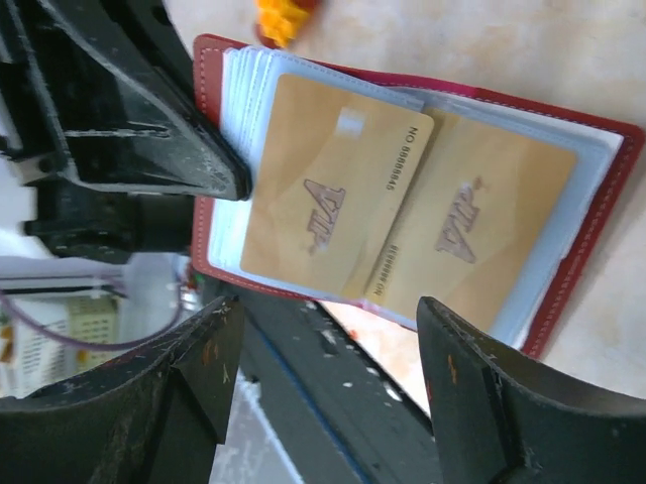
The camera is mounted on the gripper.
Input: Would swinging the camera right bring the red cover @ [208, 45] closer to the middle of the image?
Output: no
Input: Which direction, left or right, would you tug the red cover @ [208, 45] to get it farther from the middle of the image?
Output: left
